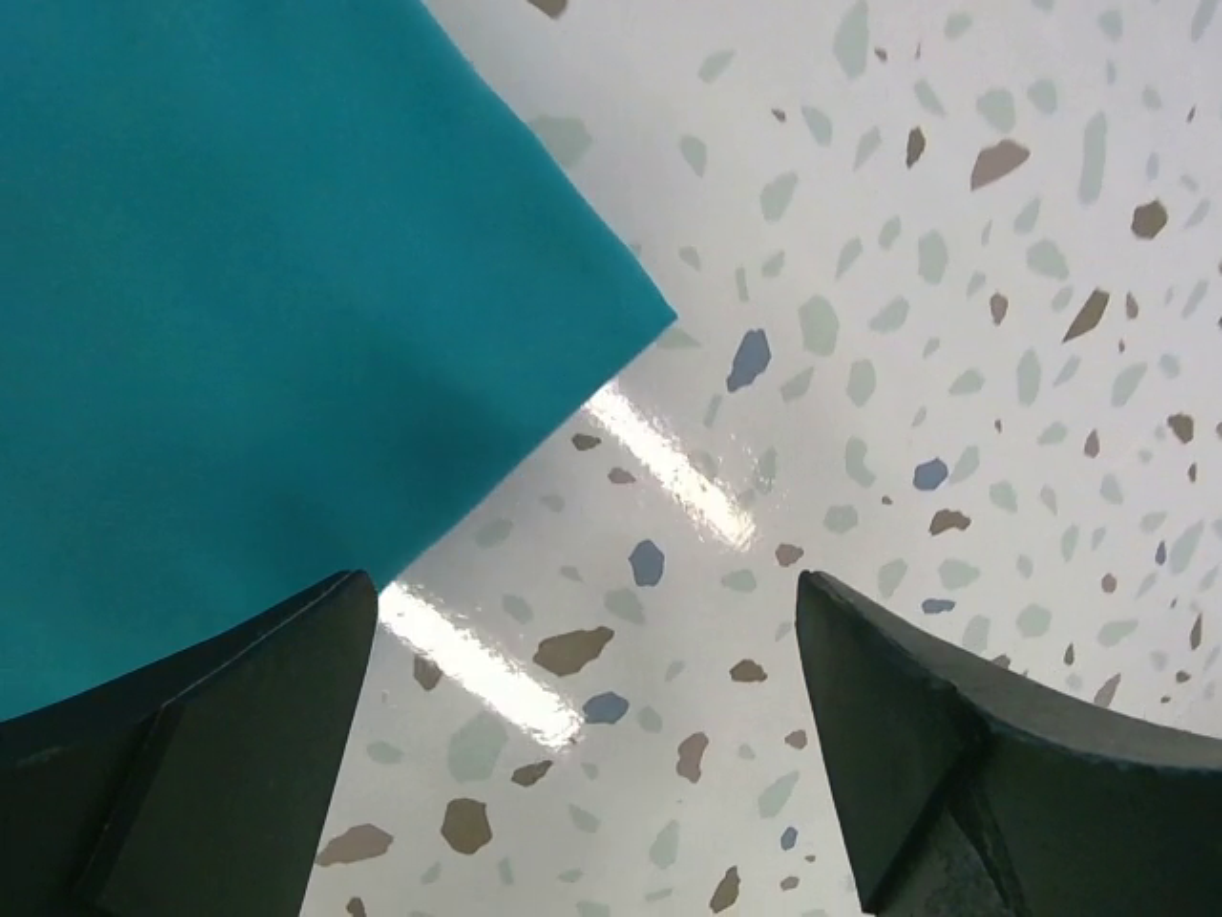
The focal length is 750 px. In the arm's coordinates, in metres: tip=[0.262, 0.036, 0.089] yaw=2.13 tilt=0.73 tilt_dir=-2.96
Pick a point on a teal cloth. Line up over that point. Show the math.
Teal cloth: pixel (312, 291)
Spot straight below the gripper: (507, 501)
Gap right in the image: about -0.050 m
Gap up in the image: about 0.058 m
Image right, in the arm's axes = (cos(yaw), sin(yaw)) = (cos(2.13), sin(2.13)) = (-0.531, 0.848)
Image up, in the arm's axes = (-sin(yaw), cos(yaw)) = (-0.848, -0.531)
Move = gap right * image right + gap up * image up = -0.050 * (-0.531, 0.848) + 0.058 * (-0.848, -0.531) = (-0.023, -0.073) m
Target = tip + move = (0.262, 0.036) + (-0.023, -0.073) = (0.239, -0.037) m
Length of the move = sqrt((-0.023)^2 + (-0.073)^2) = 0.077 m
Lined up before the move (within 0.02 m)? 0.077 >= 0.02, so no
